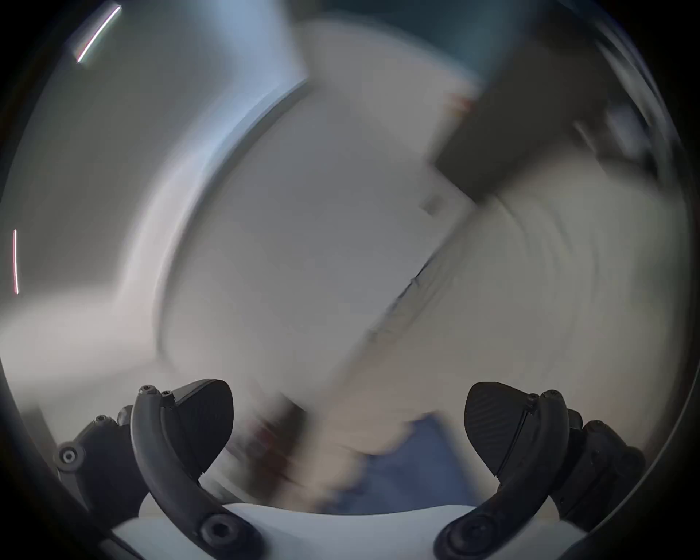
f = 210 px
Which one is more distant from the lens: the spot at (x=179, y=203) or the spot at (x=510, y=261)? The spot at (x=179, y=203)
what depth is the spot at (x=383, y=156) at 4.6 feet
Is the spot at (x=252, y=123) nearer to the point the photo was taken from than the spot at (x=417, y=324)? No
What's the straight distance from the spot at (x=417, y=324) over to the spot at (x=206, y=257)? 6.4 feet
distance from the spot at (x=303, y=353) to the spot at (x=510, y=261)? 5.1 feet
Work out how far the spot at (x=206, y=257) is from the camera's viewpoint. 5.6 feet
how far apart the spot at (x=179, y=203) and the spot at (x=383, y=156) 6.2 feet
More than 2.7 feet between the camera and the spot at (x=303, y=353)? Yes
